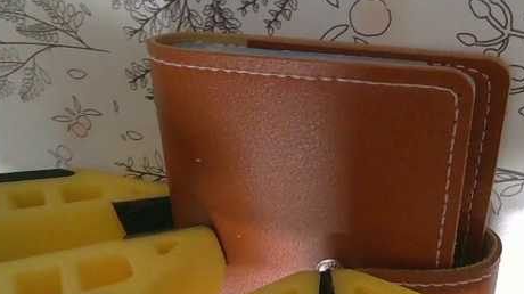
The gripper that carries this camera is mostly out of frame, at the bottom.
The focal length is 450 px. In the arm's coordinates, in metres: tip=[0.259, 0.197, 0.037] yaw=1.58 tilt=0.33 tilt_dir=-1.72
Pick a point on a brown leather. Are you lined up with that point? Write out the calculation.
Brown leather: at (354, 161)
Spot straight below the gripper: (340, 259)
Gap right in the image ≈ 0.003 m
Gap up in the image ≈ 0.026 m
Image right, in the arm's axes = (cos(yaw), sin(yaw)) = (cos(1.58), sin(1.58)) = (-0.009, 1.000)
Image up, in the arm's axes = (-sin(yaw), cos(yaw)) = (-1.000, -0.009)
Move = gap right · image right + gap up · image up = 0.003 · (-0.009, 1.000) + 0.026 · (-1.000, -0.009) = (-0.026, 0.003) m
New position = tip + move = (0.259, 0.197) + (-0.026, 0.003) = (0.233, 0.200) m
Length of the move = √((-0.026)² + 0.003²) = 0.026 m
Lined up (within 0.02 m)? 0.026 ≥ 0.02, so no
